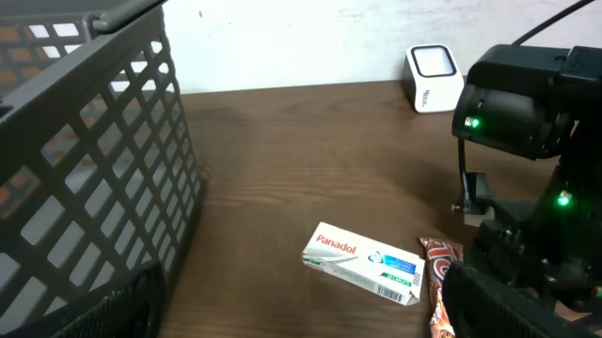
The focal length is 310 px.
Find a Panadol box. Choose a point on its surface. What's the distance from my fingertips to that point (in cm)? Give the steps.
Where the fingertips would meet: at (301, 277), depth ≈ 9.5 cm
Panadol box: at (374, 266), depth ≈ 33.0 cm
Ahead = object depth - fingertip depth = 33.0 - 9.5 = 23.5 cm
Right of the fingertips ≈ 7.7 cm
Down from the fingertips ≈ 7.1 cm
Total distance = √(ahead² + right² + down²) = √(23.5² + 7.7² + 7.1²) = 25.7 cm
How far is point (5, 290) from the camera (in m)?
0.14
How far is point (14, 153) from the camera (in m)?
0.14
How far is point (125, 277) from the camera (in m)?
0.08
